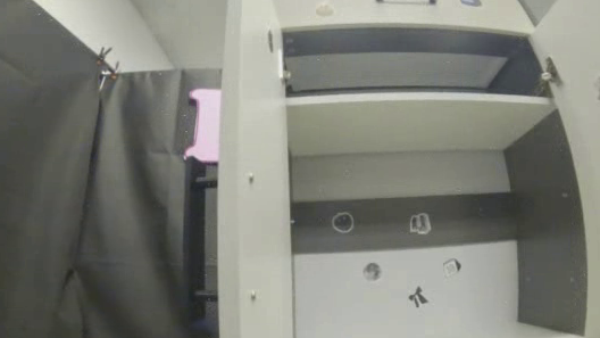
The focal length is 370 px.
Give me the depth of the shoe cabinet @ 409,184. Use cm.
=> 80.7 centimeters
In terms of distance from the camera, by what margin does the spot at 171,115 exceed the spot at 234,173? Use cm.
=> 92.6 centimeters
Measure the straight-line distance from the spot at 421,288 to the shoe cabinet @ 409,184. Use cm.
=> 26.4 centimeters
Looking at this photo, what's the depth of the spot at 383,181? Use cm.
=> 81.4 centimeters
Using depth, how far is the spot at 383,181 from the spot at 234,173? Use cm.
=> 62.3 centimeters
i need the depth for the spot at 421,288
Use cm.
=> 72.2 centimeters
In this picture, how far from the camera is the spot at 367,266? Use cm.
=> 74.8 centimeters
